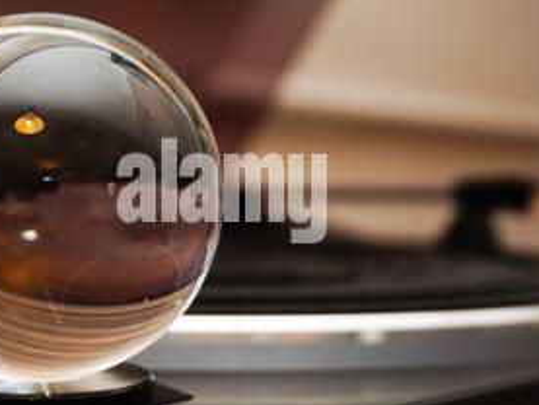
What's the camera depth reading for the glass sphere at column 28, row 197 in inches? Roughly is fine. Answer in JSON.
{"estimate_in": 15}
